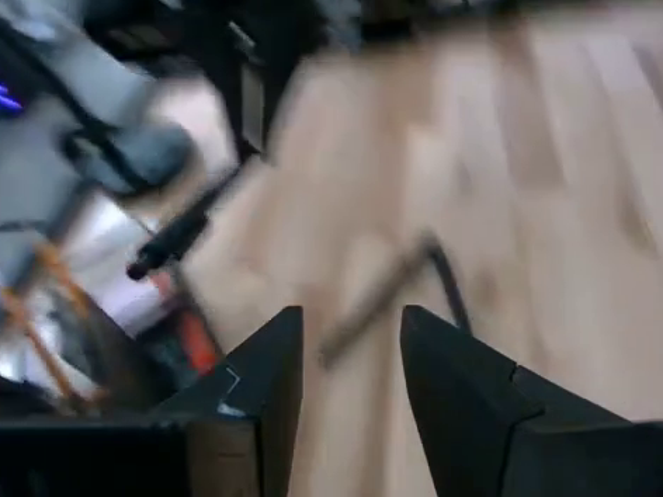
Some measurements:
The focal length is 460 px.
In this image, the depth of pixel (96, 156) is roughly 60 cm.
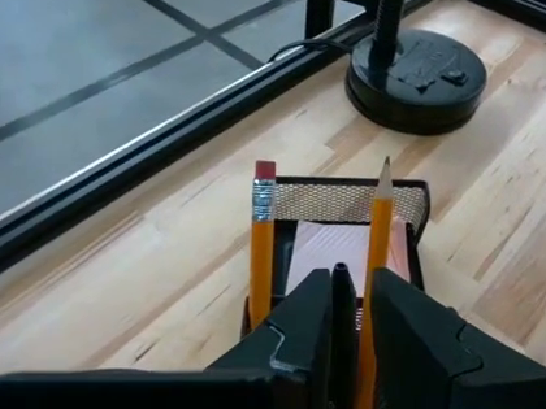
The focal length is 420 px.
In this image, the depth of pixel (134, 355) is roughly 25 cm.
